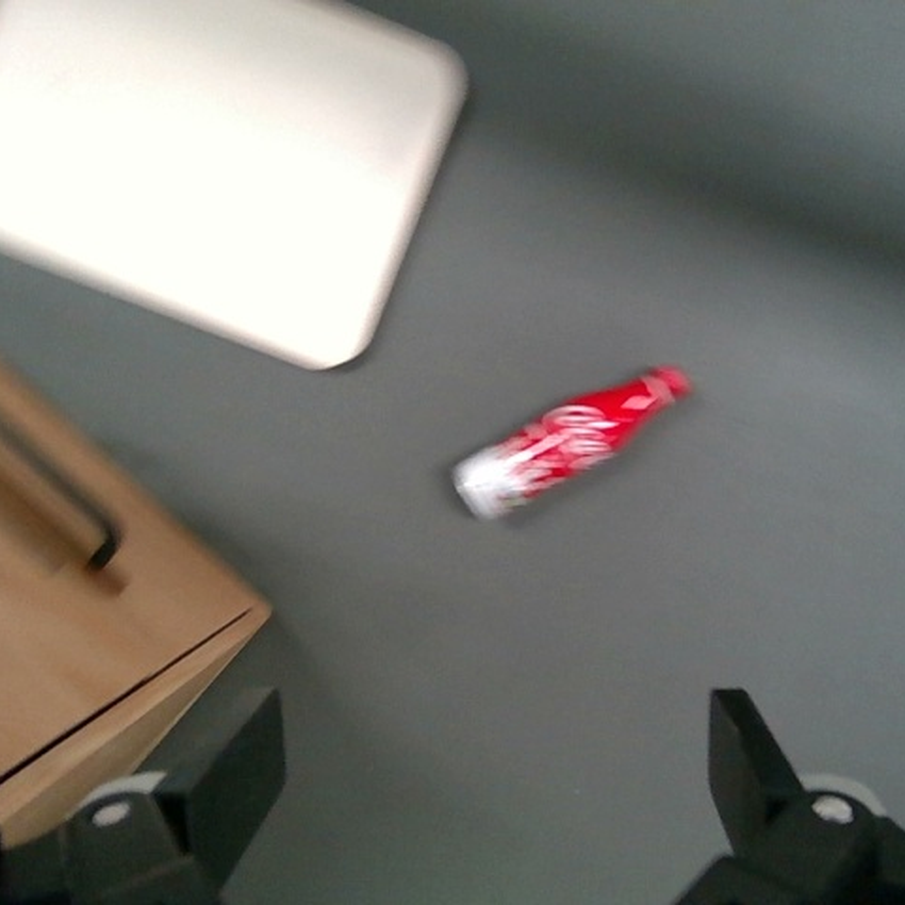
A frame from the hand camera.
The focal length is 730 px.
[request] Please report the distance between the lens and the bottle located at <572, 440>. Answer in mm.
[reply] 570 mm
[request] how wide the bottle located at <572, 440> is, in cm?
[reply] 5.5 cm
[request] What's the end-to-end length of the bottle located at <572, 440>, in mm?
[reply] 205 mm
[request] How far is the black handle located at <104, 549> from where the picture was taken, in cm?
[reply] 49.4 cm
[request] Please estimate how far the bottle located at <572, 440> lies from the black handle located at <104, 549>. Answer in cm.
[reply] 34.1 cm
